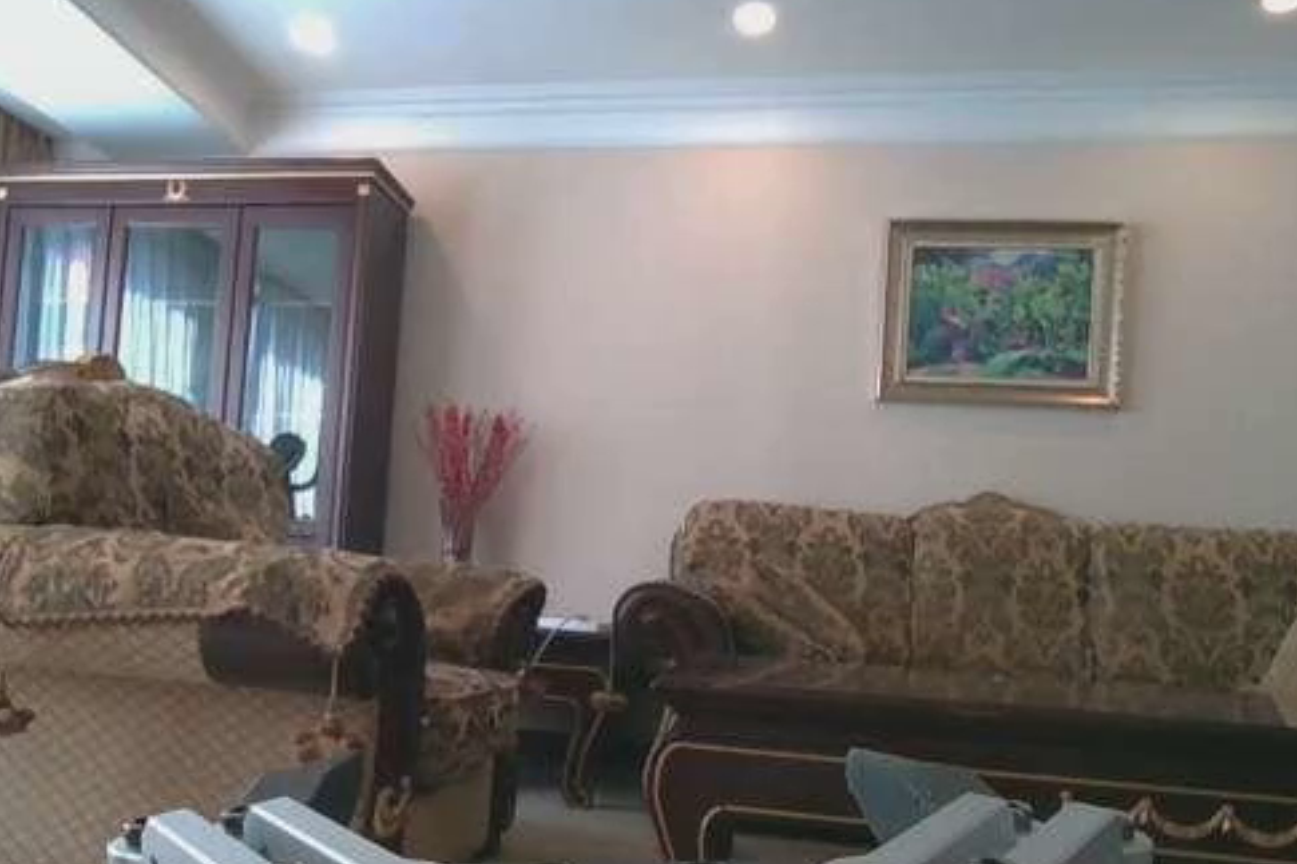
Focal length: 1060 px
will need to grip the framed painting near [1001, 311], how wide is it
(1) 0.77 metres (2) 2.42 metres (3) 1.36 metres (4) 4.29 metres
1
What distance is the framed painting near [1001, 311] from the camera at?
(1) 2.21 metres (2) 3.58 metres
2
